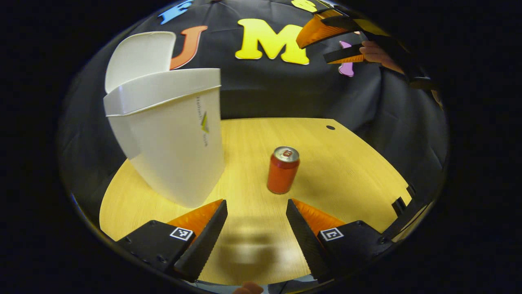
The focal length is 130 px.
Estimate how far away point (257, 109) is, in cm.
59.8
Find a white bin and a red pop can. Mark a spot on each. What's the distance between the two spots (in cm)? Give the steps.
White bin: pixel (171, 134), depth ≈ 14.1 cm
Red pop can: pixel (283, 170), depth ≈ 23.9 cm
Difference across the image ≈ 17.2 cm
Depth difference = 23.9 − 14.1 = 9.8 cm
Total distance = √(difference across the image² + depth difference²) = √(17.2² + 9.8²) = 19.8 cm
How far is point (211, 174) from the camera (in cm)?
27.1
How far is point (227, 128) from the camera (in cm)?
55.4
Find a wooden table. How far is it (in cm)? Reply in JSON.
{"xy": [350, 171], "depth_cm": 35.7}
